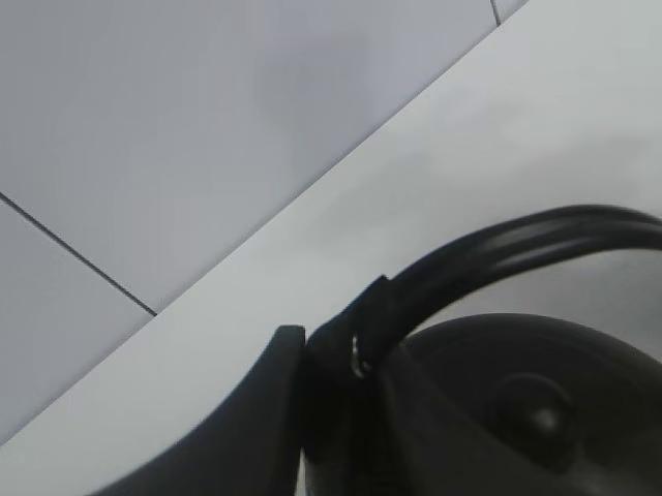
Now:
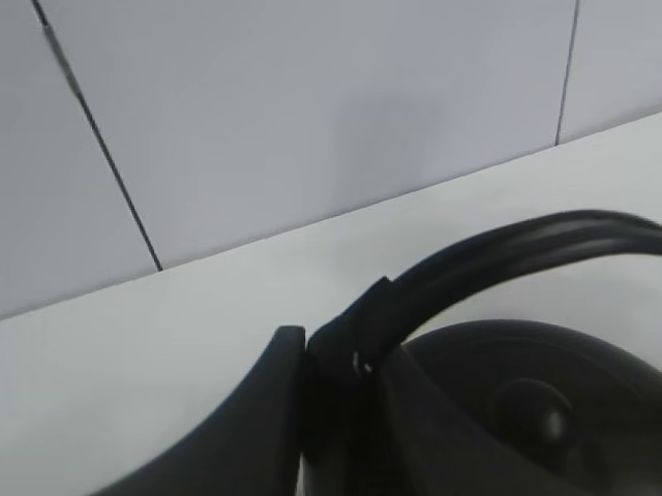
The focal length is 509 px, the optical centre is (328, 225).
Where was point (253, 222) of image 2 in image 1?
[225, 231]
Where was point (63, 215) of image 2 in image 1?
[34, 302]
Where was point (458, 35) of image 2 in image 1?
out of view
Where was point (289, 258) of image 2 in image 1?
[272, 252]
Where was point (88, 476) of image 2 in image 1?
out of view
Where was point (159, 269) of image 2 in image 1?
[153, 314]
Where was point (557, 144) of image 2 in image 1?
[498, 23]
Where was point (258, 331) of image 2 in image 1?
[263, 336]
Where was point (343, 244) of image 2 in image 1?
[320, 215]
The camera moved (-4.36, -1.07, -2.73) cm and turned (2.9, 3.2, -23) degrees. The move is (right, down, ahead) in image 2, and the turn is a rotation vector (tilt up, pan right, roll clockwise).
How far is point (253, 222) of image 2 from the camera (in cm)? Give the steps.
Match in image 1: (225, 231)
Lens distortion: small
Without the rotation = (225, 231) rotated by (-2.9, -3.2, 23) degrees = (197, 209)
Shift in x = 197 − 253 = -56 px
Pixels from centre = 197 − 328 = -131 px
Depth = (focal length × move right − pixels from centre × move ahead) ÷ shift = (509 × (-4.36) − (-131) × (-2.73)) ÷ (-56) = (-2219.24 − 357.63) ÷ (-56) = -2576.87 ÷ (-56) = 46.0 cm
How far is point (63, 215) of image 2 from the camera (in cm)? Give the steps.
Match in image 1: (34, 302)
Lens distortion: small
Without the rotation = (34, 302) rotated by (-2.9, -3.2, 23) degrees = (-18, 199)
Shift in x = -18 − 63 = -81 px
Pixels from centre = -18 − 328 = -346 px
Depth = (focal length × move right − pixels from centre × move ahead) ÷ shift = (509 × (-4.36) − (-346) × (-2.73)) ÷ (-81) = (-2219.24 − 944.58) ÷ (-81) = -3163.82 ÷ (-81) = 39.1 cm
